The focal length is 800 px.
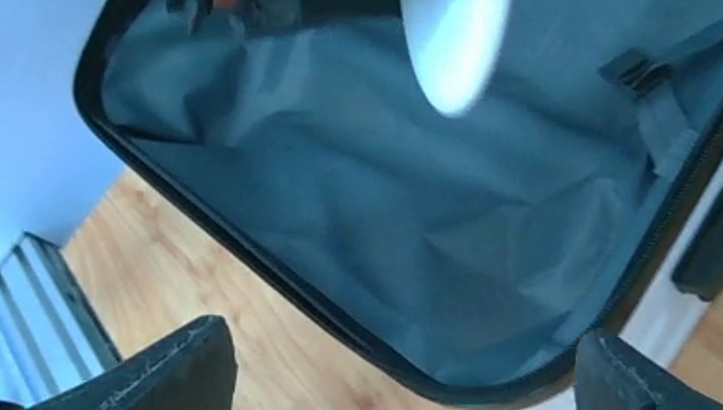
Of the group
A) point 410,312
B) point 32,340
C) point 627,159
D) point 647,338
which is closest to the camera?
point 647,338

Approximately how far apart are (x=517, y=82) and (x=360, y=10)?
19.8 cm

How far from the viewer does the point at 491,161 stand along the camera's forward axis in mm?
448

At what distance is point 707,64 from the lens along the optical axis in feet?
1.239

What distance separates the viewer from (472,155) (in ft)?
1.497

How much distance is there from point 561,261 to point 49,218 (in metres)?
0.522

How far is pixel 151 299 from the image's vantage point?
1.987 feet

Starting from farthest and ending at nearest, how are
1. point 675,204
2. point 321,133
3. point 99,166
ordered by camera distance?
point 99,166 → point 321,133 → point 675,204

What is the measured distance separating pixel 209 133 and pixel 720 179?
355 millimetres

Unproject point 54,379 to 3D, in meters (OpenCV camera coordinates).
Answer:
(-0.233, 0.134, 0.629)

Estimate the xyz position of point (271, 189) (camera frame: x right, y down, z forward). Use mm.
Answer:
(-50, -8, 460)

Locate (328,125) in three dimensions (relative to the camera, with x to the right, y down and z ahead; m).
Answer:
(-0.019, -0.051, 0.526)

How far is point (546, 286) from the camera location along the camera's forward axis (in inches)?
15.24

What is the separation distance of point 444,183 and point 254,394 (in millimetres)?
183

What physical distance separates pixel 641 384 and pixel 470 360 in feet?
0.721

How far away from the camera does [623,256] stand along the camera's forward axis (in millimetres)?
298

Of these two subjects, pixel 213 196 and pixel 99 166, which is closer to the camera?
pixel 213 196

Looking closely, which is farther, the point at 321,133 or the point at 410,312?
the point at 321,133

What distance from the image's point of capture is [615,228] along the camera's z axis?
37.6 cm

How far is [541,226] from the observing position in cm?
40.6

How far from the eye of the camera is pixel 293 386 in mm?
493

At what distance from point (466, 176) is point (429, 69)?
7.66 inches
